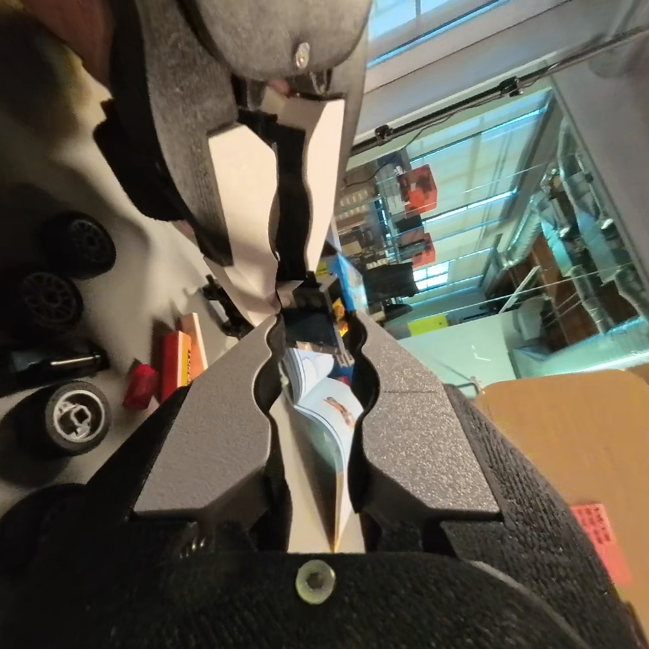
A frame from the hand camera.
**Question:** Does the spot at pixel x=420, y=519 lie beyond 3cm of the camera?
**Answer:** yes

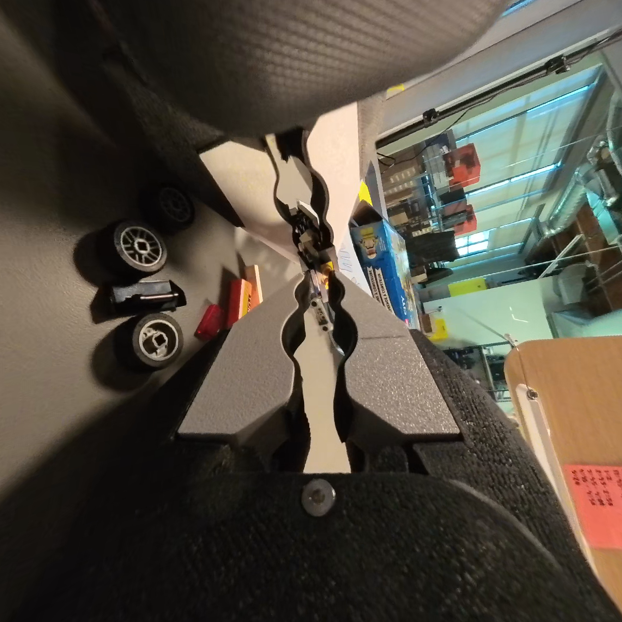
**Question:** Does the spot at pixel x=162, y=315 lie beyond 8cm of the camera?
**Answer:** yes

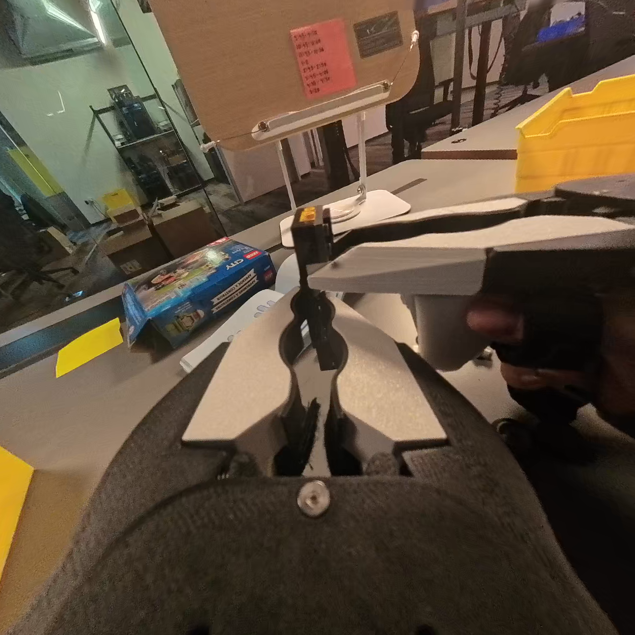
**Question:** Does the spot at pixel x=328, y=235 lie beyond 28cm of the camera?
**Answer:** no

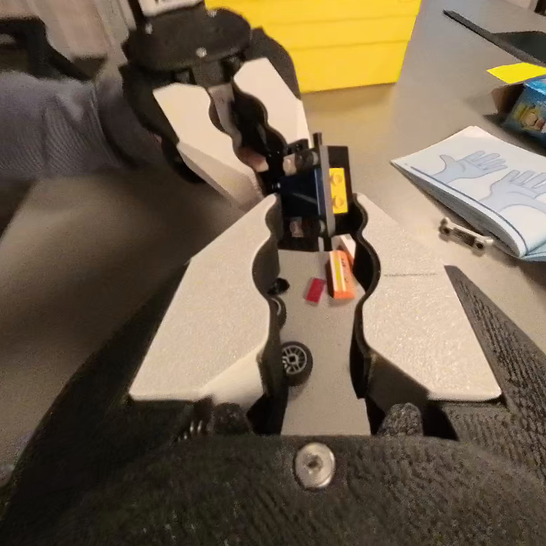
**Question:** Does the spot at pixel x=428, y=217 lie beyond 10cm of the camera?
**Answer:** yes

